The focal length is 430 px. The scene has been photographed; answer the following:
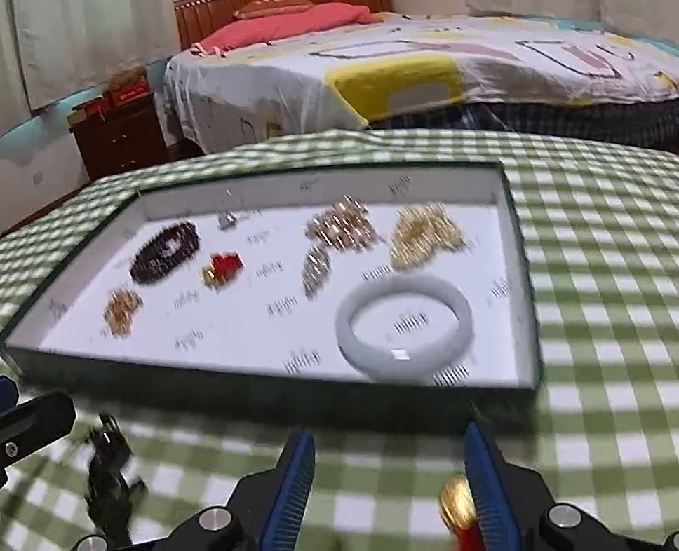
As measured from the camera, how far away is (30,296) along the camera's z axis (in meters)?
0.259

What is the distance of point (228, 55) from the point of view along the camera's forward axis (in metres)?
1.658

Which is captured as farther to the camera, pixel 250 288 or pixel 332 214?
pixel 332 214

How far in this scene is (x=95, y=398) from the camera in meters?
0.212

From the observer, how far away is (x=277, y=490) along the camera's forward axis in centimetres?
8.5

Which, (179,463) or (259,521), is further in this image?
(179,463)

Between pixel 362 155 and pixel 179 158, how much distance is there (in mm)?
2125

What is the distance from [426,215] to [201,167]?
0.321 m

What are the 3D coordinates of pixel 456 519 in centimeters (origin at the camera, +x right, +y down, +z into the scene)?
(3.9, 8.4, 12.7)

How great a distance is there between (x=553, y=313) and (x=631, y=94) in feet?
3.081

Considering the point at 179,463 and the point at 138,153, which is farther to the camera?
the point at 138,153

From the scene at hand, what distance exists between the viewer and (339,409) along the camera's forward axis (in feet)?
0.532

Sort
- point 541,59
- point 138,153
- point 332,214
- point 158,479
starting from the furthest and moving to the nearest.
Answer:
point 138,153 > point 541,59 > point 332,214 > point 158,479

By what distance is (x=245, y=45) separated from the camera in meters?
1.803

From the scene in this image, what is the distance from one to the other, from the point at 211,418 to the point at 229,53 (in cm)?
189.1

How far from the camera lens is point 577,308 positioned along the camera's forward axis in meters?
0.208

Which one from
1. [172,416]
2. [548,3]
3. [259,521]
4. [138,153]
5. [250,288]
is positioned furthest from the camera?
[138,153]

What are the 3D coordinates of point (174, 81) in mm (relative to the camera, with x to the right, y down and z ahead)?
(-825, -968, 1857)

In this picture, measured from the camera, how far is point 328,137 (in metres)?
0.516

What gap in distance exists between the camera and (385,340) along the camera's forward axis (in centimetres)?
21.0

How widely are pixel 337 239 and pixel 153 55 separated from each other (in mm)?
2334

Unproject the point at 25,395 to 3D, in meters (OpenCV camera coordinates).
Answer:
(-0.215, 0.071, 0.224)

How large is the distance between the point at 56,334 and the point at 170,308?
0.105 metres
